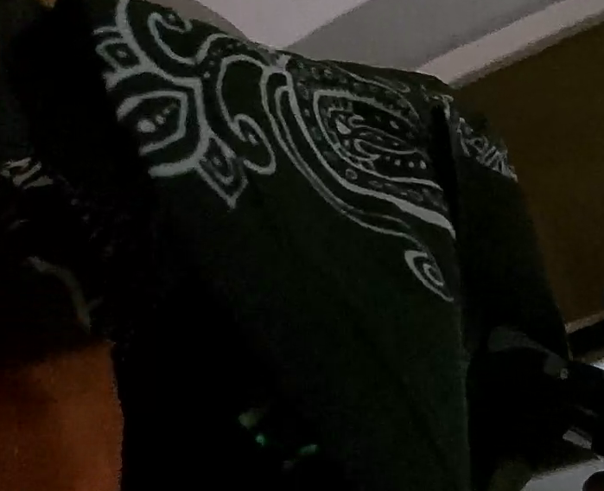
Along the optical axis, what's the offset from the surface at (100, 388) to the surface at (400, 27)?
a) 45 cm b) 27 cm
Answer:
a) 45 cm
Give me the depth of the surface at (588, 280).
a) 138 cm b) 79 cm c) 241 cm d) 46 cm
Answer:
b) 79 cm
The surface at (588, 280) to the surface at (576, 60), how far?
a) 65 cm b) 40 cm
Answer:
b) 40 cm
